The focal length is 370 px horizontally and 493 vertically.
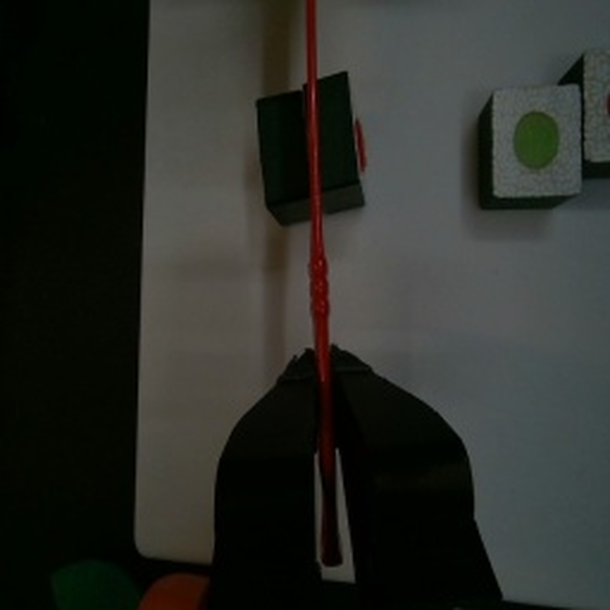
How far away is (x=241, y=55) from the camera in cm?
19.9

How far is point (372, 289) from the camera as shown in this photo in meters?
0.19

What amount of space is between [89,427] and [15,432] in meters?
0.05

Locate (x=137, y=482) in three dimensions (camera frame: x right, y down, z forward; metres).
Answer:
(-0.092, 0.072, 0.200)

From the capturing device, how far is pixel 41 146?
0.697 feet

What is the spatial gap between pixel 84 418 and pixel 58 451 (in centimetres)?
2.1

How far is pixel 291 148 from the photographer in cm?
15.2

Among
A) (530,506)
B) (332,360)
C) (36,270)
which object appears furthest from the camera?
(36,270)

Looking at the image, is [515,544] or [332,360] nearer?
[332,360]

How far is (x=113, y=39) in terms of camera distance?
20.8 cm

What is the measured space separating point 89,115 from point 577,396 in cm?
27.9

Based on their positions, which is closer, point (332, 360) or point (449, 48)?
point (332, 360)

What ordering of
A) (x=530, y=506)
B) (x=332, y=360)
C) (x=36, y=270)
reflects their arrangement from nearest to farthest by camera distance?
1. (x=332, y=360)
2. (x=530, y=506)
3. (x=36, y=270)

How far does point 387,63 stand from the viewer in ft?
0.62

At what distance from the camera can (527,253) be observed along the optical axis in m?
0.18

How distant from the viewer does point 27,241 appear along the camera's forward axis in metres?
0.21

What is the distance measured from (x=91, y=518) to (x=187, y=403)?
0.07 metres

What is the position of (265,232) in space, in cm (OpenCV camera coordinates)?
(-2.2, -2.9, 19.5)

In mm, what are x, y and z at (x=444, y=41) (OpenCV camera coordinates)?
(69, -100, 187)

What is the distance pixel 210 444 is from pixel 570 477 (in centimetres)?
17.7

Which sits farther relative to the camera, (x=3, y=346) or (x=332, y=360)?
(x=3, y=346)

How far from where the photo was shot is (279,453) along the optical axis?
75 mm

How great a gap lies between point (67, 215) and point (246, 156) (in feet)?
0.35
